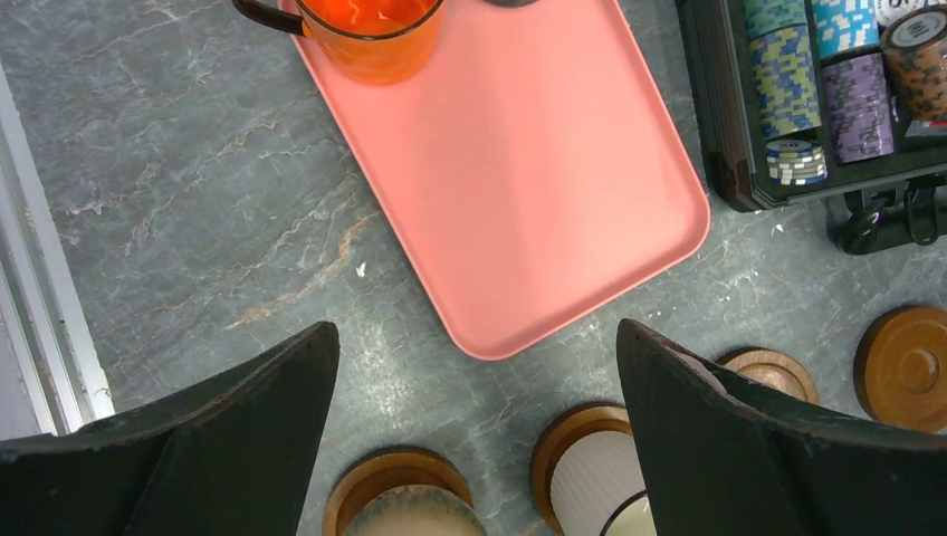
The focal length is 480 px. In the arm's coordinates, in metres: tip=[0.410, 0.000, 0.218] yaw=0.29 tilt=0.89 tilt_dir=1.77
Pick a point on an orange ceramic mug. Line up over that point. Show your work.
Orange ceramic mug: at (360, 41)
Going straight down, the gripper lands at: (445, 295)
Offset right in the image ≈ -0.049 m
Offset up in the image ≈ 0.140 m
Image right, in the arm's axes = (cos(yaw), sin(yaw)) = (cos(0.29), sin(0.29)) = (0.958, 0.286)
Image up, in the arm's axes = (-sin(yaw), cos(yaw)) = (-0.286, 0.958)
Move = offset right · image right + offset up · image up = -0.049 · (0.958, 0.286) + 0.140 · (-0.286, 0.958) = (-0.087, 0.120) m
Goal = tip + move = (0.410, 0.000) + (-0.087, 0.120) = (0.323, 0.120) m
Distance to move = √((-0.087)² + 0.120²) = 0.148 m
Already lined up (within 0.02 m)? 0.148 ≥ 0.02, so no
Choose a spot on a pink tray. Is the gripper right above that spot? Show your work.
Pink tray: at (517, 150)
Going straight down, the gripper lands at: (445, 295)
Offset right in the image ≈ 0.054 m
Offset up in the image ≈ 0.106 m
Image right, in the arm's axes = (cos(yaw), sin(yaw)) = (cos(0.29), sin(0.29)) = (0.958, 0.286)
Image up, in the arm's axes = (-sin(yaw), cos(yaw)) = (-0.286, 0.958)
Move = offset right · image right + offset up · image up = 0.054 · (0.958, 0.286) + 0.106 · (-0.286, 0.958) = (0.021, 0.117) m
Goal = tip + move = (0.410, 0.000) + (0.021, 0.117) = (0.431, 0.117) m
Distance to move = √(0.021² + 0.117²) = 0.119 m
Lined up (within 0.02 m)? 0.119 ≥ 0.02, so no
